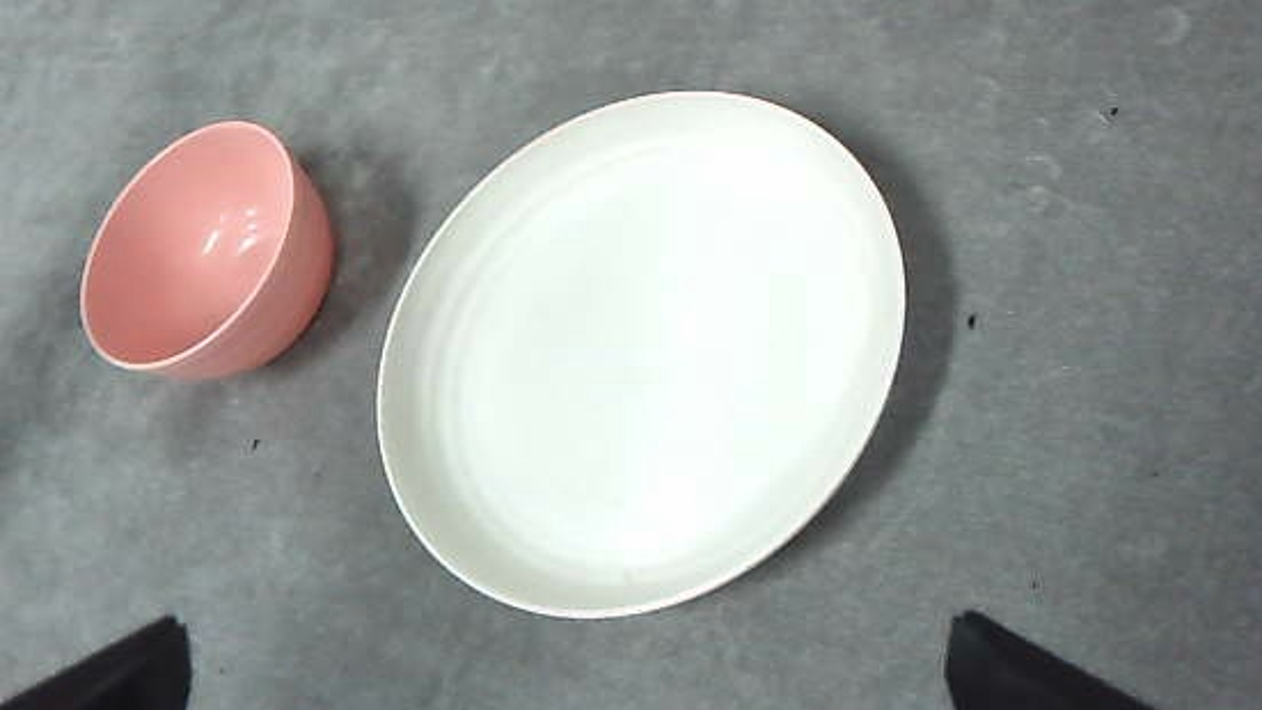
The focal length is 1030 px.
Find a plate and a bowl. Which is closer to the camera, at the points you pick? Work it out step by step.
Plate: at (644, 344), depth ≈ 37.8 cm
Bowl: at (207, 275), depth ≈ 50.0 cm
Depths: 37.8 < 50.0
Closer to the camera: plate
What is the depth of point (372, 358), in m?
0.447
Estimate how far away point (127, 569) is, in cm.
46.7
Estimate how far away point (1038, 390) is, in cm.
31.6
